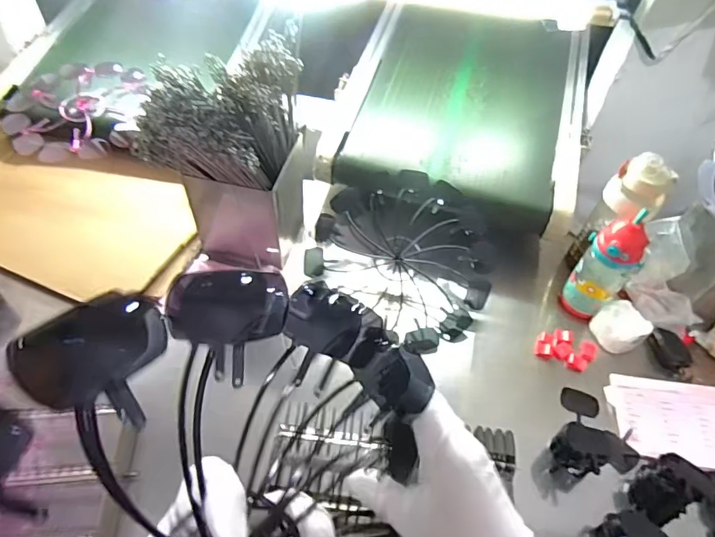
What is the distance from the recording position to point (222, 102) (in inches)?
23.00

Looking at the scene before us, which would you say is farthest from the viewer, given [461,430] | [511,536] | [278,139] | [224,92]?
[278,139]

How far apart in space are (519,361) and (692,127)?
22.84 inches

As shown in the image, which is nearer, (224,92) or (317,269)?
(224,92)

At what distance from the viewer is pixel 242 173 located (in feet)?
2.145

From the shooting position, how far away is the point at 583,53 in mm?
1009

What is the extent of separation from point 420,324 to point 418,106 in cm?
45.9

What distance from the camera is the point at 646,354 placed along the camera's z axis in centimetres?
79.4

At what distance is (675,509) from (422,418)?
48.0cm

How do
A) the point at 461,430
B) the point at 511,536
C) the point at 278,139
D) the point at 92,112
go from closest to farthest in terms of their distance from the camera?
the point at 511,536, the point at 461,430, the point at 278,139, the point at 92,112

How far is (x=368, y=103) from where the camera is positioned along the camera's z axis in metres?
0.944

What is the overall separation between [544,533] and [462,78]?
0.843m

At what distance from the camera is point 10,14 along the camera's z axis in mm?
1034

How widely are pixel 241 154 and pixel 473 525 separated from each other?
1.604 feet

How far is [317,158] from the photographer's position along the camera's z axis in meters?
0.879

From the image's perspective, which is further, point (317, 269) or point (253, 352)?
point (317, 269)

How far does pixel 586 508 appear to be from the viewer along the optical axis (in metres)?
0.686

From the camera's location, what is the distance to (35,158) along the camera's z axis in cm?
91.5

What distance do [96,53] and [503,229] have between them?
1.022m

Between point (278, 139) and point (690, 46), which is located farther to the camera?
point (690, 46)

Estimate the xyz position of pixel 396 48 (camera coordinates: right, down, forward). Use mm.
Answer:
(88, -489, 1008)

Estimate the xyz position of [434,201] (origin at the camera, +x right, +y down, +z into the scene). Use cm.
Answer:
(14.5, -12.7, 85.8)

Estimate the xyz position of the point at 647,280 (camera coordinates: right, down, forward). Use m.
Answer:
(0.560, 0.022, 0.886)
